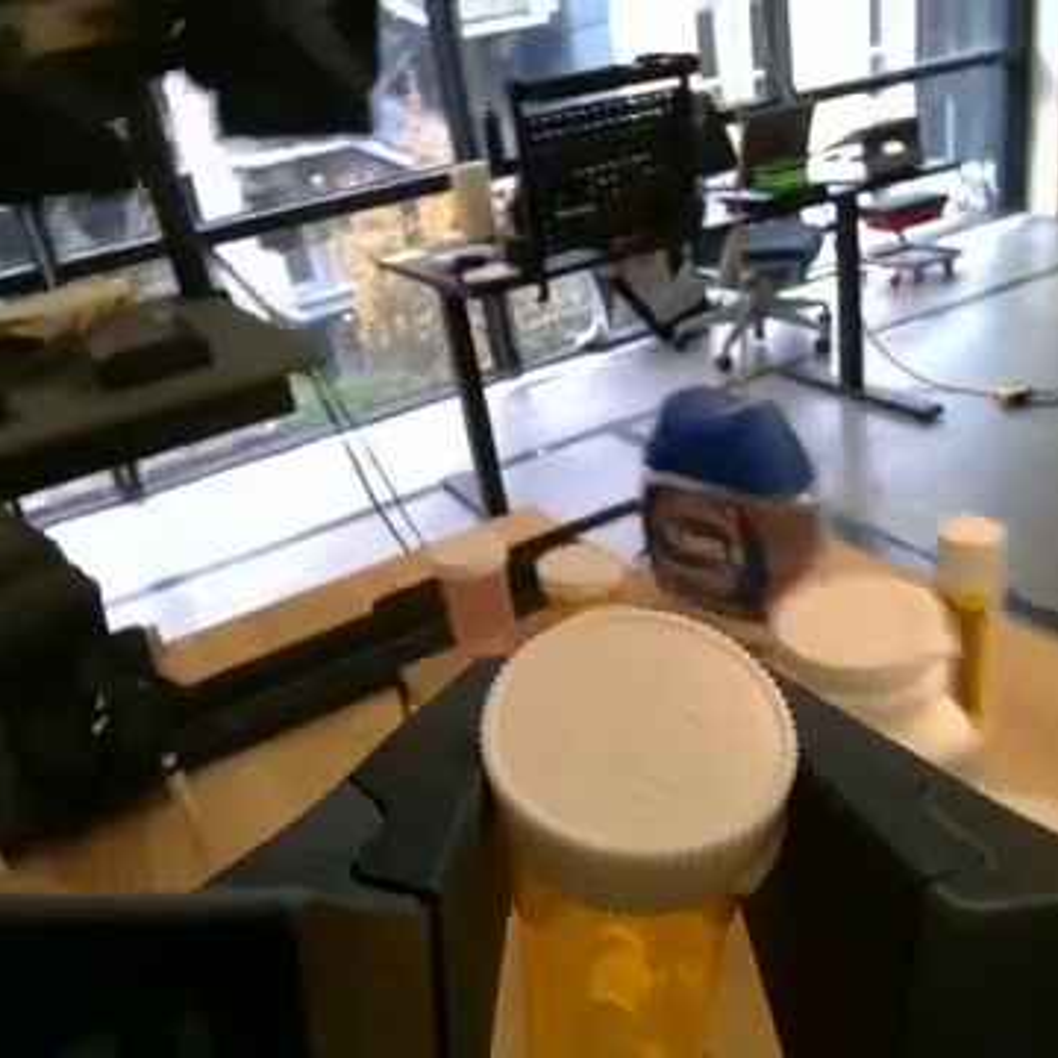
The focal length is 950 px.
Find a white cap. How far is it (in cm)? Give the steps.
Pixel: (639, 747)
Edge pixels: (486, 759), (794, 759)
Size in the image = 794 - 486 = 308 px
Physical size ≈ 2.5 cm
Distance from the camera = focal length · physical size / size in the image = 950 · 2.5 / 308 = 7.7 cm
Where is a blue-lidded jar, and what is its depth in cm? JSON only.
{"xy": [730, 504], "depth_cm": 32.8}
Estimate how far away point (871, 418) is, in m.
3.022
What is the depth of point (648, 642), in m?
0.087
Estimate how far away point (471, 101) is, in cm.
366.4
